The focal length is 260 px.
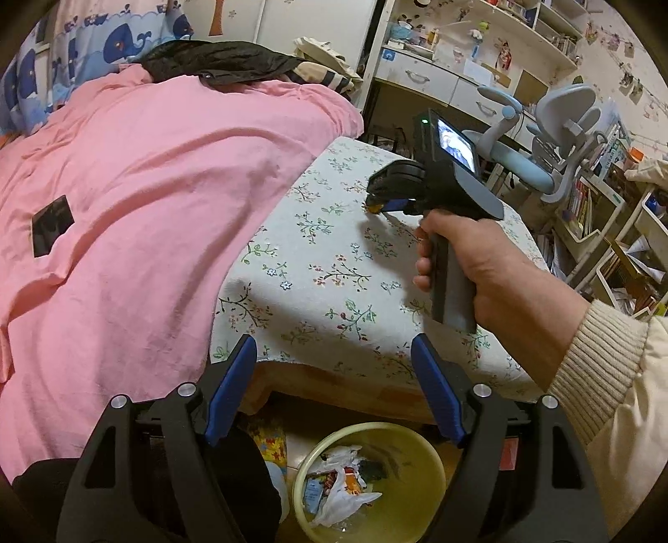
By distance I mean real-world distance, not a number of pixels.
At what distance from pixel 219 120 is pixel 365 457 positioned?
2.142 ft

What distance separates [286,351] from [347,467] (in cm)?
31.3

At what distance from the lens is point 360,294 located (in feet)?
0.769

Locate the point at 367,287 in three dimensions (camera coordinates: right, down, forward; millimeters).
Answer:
(33, 16, 243)

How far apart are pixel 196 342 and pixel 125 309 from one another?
0.066 m

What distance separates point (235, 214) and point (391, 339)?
0.646 feet

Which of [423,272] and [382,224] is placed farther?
[382,224]

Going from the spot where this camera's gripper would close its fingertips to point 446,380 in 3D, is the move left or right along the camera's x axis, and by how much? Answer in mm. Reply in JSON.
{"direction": "right", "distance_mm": 41}

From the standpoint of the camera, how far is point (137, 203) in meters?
0.181

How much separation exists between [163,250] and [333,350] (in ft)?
0.576

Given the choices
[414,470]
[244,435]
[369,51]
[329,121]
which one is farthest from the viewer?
[369,51]

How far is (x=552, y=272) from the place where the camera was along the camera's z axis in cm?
80.7

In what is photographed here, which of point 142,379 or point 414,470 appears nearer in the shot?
point 142,379

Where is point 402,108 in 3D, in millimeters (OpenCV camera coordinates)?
(494, -1151, 1514)

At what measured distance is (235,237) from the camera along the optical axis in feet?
0.831

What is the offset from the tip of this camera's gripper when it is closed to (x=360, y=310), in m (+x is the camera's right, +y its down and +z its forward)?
(0.025, -0.001, 0.091)

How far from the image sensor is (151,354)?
0.148 metres

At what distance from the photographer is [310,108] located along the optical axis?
0.580 metres

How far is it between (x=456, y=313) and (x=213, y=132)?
343 mm

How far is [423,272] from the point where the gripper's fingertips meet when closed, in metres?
0.118

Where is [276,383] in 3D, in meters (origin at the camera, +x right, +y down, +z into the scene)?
(-0.093, 0.187, 0.396)

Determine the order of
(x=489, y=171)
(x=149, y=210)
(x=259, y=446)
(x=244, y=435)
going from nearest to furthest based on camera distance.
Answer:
1. (x=149, y=210)
2. (x=244, y=435)
3. (x=259, y=446)
4. (x=489, y=171)

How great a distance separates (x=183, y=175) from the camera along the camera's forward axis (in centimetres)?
21.5

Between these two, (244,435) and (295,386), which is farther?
(295,386)

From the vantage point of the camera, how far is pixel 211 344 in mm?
201

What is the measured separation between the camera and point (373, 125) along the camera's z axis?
5.377 ft

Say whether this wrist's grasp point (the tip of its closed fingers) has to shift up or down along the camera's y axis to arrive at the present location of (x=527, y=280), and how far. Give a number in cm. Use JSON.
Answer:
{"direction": "up", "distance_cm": 2.9}
